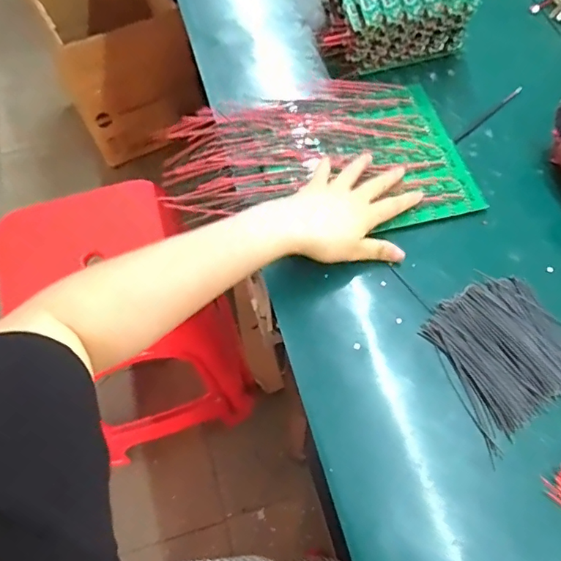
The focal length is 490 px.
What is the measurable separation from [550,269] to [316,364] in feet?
0.825

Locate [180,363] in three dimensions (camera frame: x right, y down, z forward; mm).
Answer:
(-234, 203, 1169)

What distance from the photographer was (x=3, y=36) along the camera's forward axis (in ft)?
5.148

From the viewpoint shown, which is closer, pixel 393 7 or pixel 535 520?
pixel 535 520

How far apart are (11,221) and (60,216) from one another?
73 millimetres

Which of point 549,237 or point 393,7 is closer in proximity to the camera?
point 549,237

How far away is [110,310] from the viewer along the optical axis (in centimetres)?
37.0

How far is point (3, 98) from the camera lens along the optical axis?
5.042 ft

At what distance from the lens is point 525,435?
1.244 ft

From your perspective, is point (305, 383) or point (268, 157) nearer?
point (305, 383)

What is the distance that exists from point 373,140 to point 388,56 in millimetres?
125

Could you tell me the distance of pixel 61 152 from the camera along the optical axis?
1.509m

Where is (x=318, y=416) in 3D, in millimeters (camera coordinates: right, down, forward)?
(32, 113, 394)

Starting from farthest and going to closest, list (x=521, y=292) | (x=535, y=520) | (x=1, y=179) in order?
1. (x=1, y=179)
2. (x=521, y=292)
3. (x=535, y=520)

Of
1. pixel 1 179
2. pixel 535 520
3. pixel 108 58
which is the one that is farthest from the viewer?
pixel 1 179

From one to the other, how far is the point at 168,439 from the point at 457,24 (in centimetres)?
90.5

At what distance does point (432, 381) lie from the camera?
1.359 ft

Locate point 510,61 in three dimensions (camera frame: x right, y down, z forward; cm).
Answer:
(28.6, -26.5, 62.4)

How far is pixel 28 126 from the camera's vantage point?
4.947 ft

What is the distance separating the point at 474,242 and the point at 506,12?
1.236ft

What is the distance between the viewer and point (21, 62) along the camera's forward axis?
152.8 cm

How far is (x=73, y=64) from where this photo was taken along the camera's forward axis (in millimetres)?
1261

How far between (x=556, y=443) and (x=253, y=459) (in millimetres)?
763
